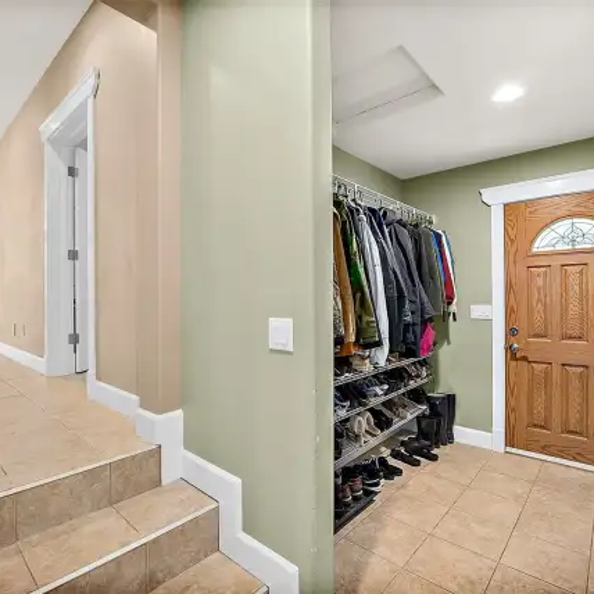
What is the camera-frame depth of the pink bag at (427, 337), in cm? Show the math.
Opposite edges: (429, 321), (425, 356)
Physical size across the view ≈ 26.3 cm
Size in pixels = √((429 − 425)² + (356 − 321)²) = 35 px
Focal length ≈ 380 px
Distance from the camera = focal length × physical size / size in pixels = 380 × 26.3 / 35 = 285.5 cm
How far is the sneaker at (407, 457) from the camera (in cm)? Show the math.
Opposite edges: (390, 451), (420, 464)
Physical size across the view ≈ 25.5 cm
Size in pixels = √((420 − 390)² + (464 − 451)²) = 33 px
Distance from the camera = focal length × physical size / size in pixels = 380 × 25.5 / 33 = 293.6 cm
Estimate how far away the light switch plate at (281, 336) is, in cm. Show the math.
Opposite edges: (281, 317), (281, 351)
Physical size across the view ≈ 11.6 cm
Size in pixels = 351 − 317 = 34 px
Distance from the camera = focal length × physical size / size in pixels = 380 × 11.6 / 34 = 129.6 cm
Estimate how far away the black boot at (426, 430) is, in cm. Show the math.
Opposite edges: (430, 416), (430, 444)
Physical size across the view ≈ 23.9 cm
Size in pixels = 444 − 416 = 28 px
Distance from the camera = focal length × physical size / size in pixels = 380 × 23.9 / 28 = 324.4 cm
